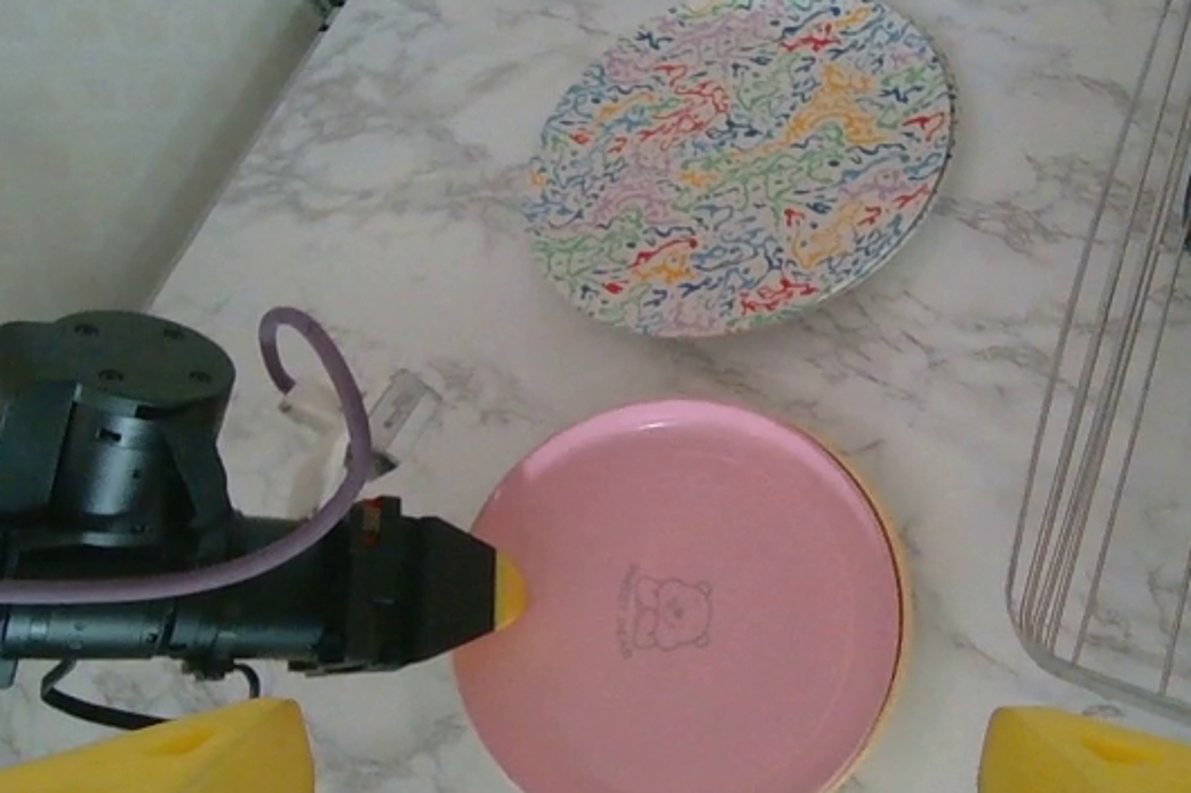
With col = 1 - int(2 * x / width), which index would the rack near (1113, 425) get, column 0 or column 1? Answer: column 0
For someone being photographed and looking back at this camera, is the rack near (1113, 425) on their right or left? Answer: left
